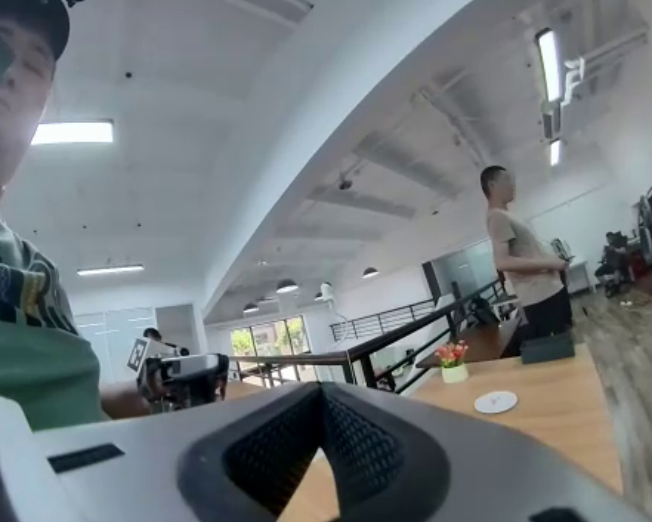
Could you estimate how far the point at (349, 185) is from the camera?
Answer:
~3.02 meters
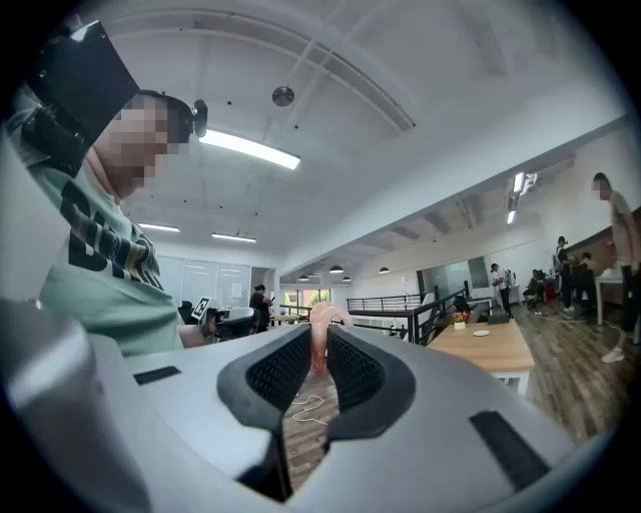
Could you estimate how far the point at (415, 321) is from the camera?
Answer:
~1.63 meters
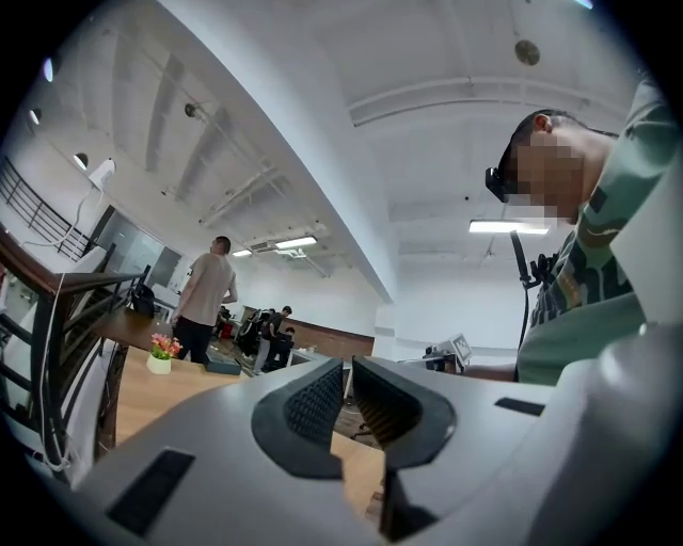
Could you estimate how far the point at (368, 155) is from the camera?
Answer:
~1.81 meters
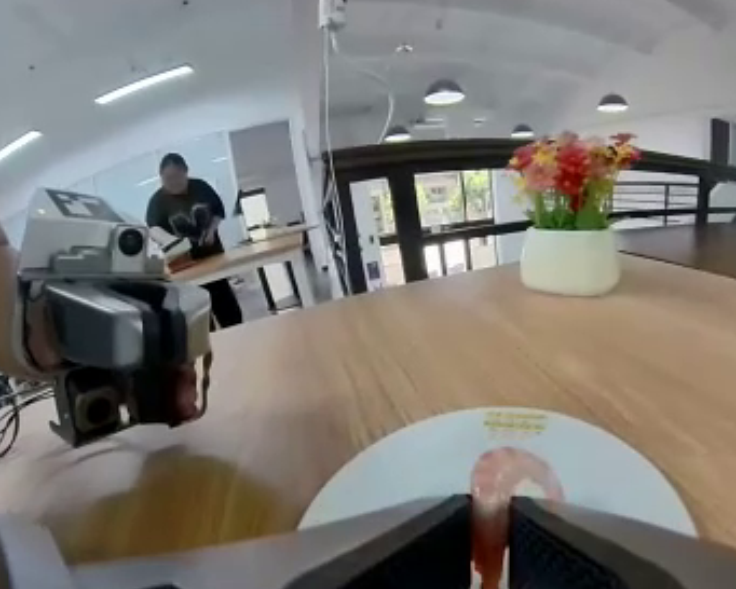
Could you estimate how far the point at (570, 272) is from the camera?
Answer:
~0.32 meters
